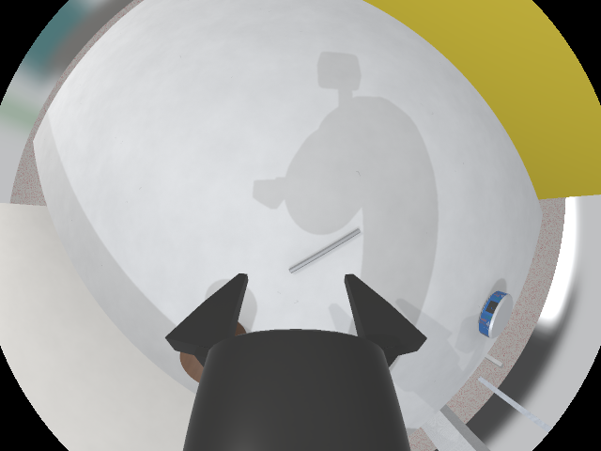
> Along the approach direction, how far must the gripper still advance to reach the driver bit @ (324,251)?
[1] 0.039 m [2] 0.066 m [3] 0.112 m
[2] 0.066 m
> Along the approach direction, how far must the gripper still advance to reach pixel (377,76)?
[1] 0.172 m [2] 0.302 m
[1] 0.172 m
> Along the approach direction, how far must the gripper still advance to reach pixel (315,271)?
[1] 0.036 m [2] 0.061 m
[2] 0.061 m
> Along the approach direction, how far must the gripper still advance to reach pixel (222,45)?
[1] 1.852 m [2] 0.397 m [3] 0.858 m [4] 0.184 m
[4] 0.184 m
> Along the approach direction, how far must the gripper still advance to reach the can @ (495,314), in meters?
0.006 m.
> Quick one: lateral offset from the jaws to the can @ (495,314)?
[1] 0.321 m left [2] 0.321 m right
[2] 0.321 m right
